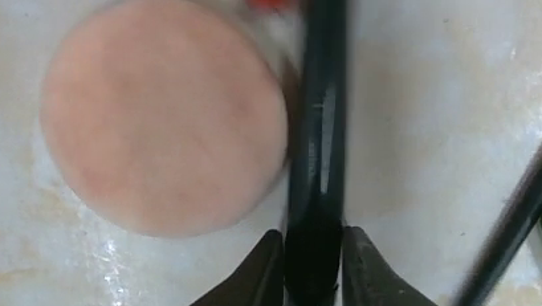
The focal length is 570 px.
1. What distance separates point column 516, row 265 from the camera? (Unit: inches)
6.0
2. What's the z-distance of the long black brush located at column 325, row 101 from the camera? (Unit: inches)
5.4
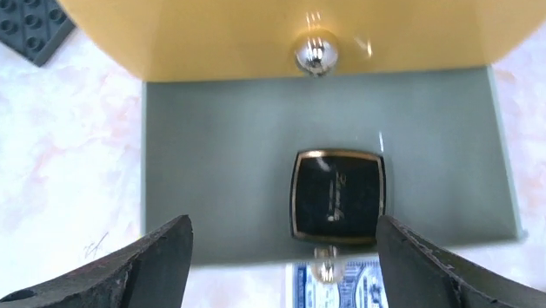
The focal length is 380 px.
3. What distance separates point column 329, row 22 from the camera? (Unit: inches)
6.7
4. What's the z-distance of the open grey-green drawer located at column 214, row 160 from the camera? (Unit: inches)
10.9
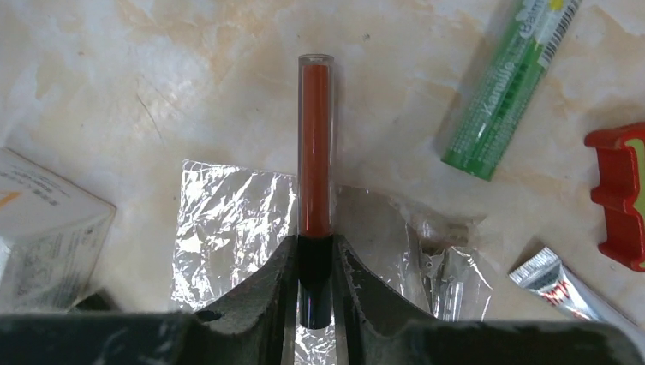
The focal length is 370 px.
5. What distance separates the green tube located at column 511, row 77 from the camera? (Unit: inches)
4.6
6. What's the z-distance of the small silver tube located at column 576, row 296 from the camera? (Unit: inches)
5.3
